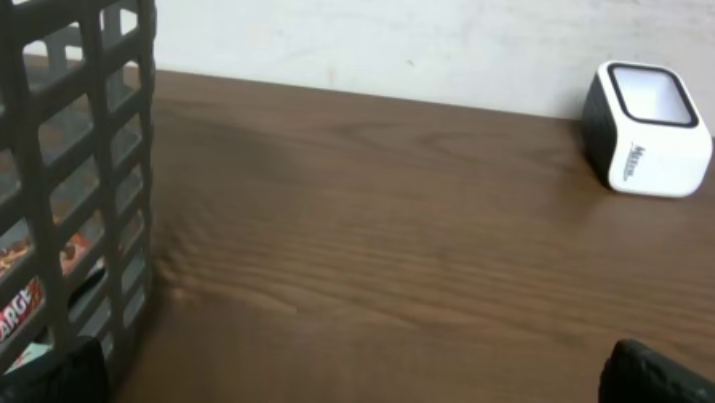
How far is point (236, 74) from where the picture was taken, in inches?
I'd estimate 23.7 inches.
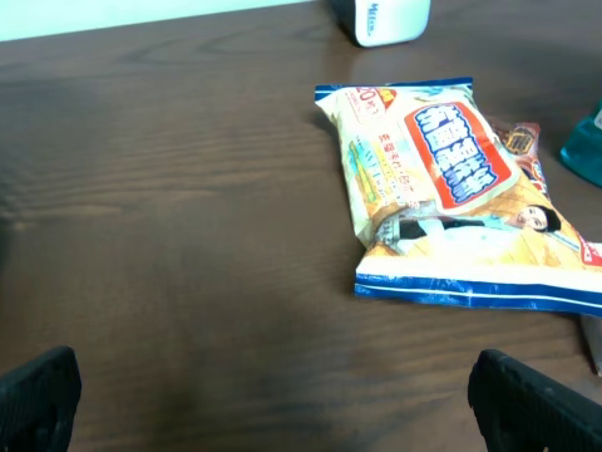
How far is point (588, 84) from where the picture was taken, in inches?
I'd estimate 16.6 inches.
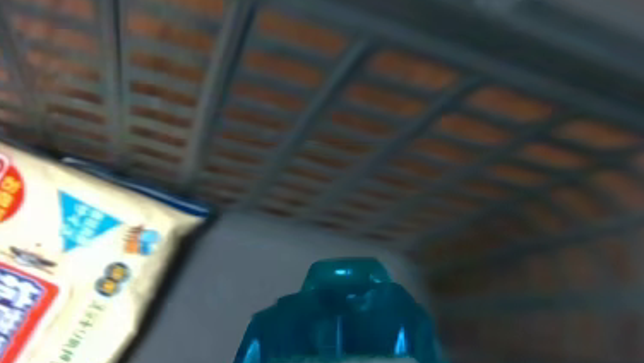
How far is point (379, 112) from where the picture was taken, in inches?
I'd estimate 7.8 inches.
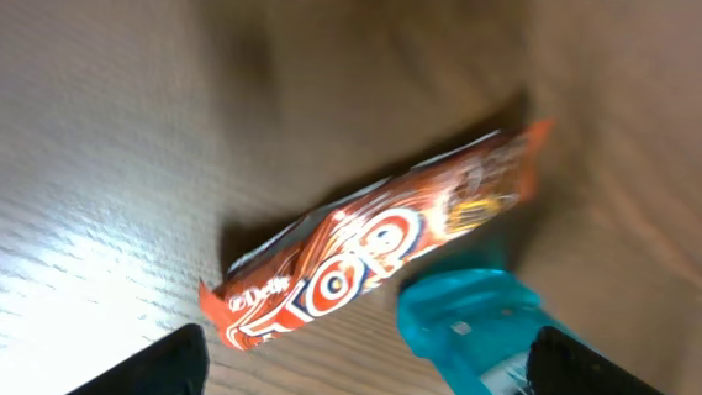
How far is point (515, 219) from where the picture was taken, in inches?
I'd estimate 9.1 inches.
